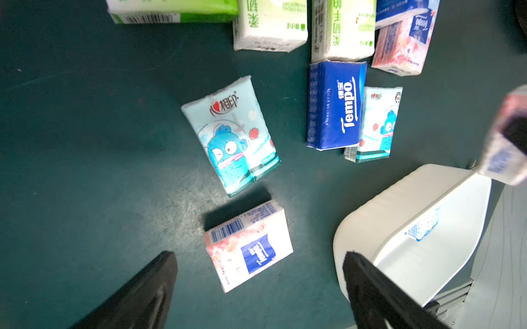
1. If the image's left-right axis were reversed, which side of the teal packet at column 224, row 117 would the dark blue Tempo packet at column 337, row 79 be on: right or left?
left
2. Which appears later when sweeping across the photo from right to left, the teal packet at column 224, row 117 or the dark blue Tempo packet at column 337, row 79?
the teal packet
